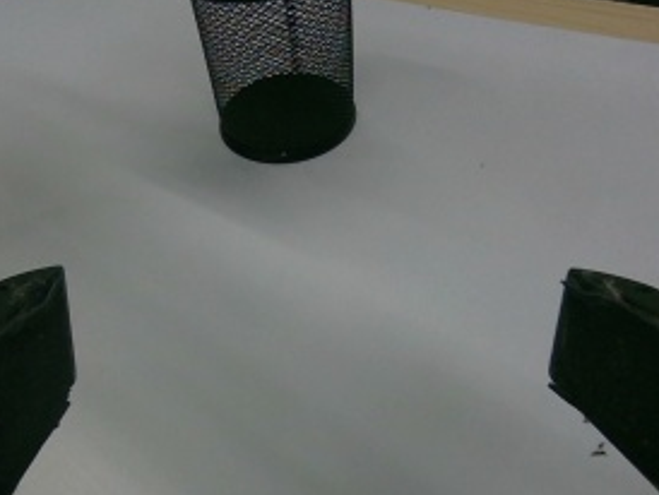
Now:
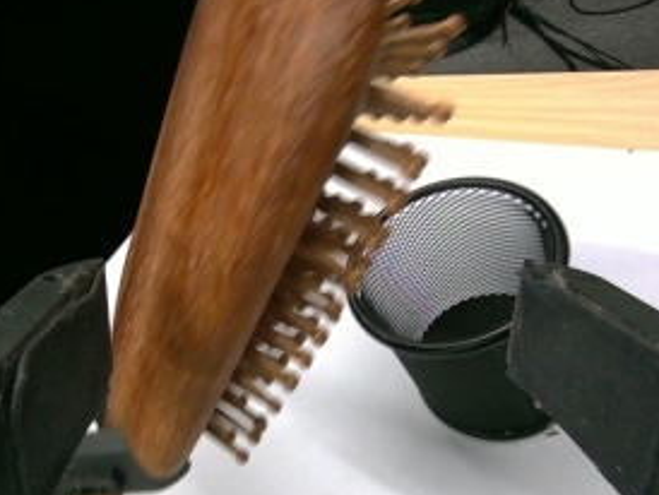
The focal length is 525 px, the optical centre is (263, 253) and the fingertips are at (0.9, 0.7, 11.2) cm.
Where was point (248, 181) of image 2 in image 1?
out of view
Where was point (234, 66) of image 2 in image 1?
out of view
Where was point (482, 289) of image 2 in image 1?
[290, 68]
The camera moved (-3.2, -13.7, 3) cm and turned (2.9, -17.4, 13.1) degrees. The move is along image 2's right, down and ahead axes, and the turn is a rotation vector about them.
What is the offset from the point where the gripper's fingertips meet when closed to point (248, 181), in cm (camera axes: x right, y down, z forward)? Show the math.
Same point in image 1: out of view, so can't triangulate
Depth by eye: about 9.5 cm
Right of the camera = (x - centre x) * depth / focal length = (248 - 263) * 9.5 / 525 = -0.3 cm
Down from the camera = (y - centre y) * depth / focal length = (181 - 253) * 9.5 / 525 = -1.3 cm
Offset = (right, down, depth) - fingertips = (-0.3, -1.3, 9.5) - (0.9, 0.7, 11.2) = (-1.2, -2.0, -1.7) cm
Would closing now pinch that exact spot? no
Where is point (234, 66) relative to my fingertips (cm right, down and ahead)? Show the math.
Same point in image 1: out of view, so can't triangulate
Depth by eye: about 9.6 cm
Right of the camera = (x - centre x) * depth / focal length = (234 - 263) * 9.6 / 525 = -0.5 cm
Down from the camera = (y - centre y) * depth / focal length = (66 - 253) * 9.6 / 525 = -3.4 cm
Offset = (right, down, depth) - fingertips = (-0.5, -3.4, 9.6) - (0.9, 0.7, 11.2) = (-1.4, -4.1, -1.6) cm
Would closing now pinch that exact spot? no
